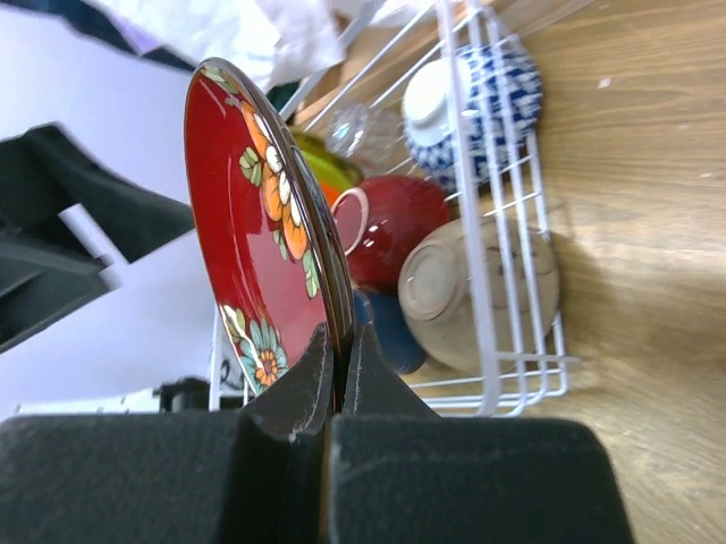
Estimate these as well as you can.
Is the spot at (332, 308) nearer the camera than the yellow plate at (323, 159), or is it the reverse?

the spot at (332, 308)

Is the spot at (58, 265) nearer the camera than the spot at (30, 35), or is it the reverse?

the spot at (58, 265)

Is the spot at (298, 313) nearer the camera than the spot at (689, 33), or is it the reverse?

the spot at (298, 313)

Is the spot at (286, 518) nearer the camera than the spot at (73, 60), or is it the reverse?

the spot at (286, 518)

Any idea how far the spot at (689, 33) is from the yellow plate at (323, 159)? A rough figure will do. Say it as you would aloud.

twenty-nine centimetres

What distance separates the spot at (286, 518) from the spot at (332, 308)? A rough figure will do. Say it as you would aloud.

seven centimetres

